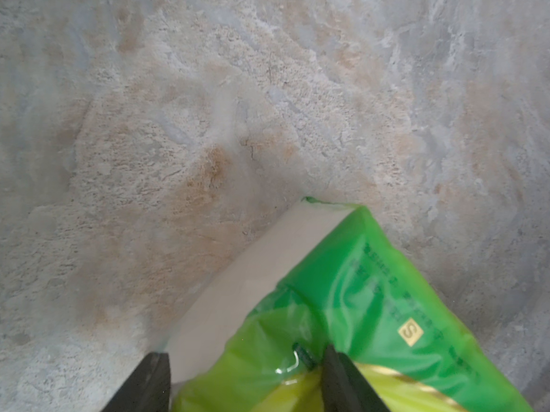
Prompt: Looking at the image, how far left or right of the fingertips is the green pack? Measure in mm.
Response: 29mm right

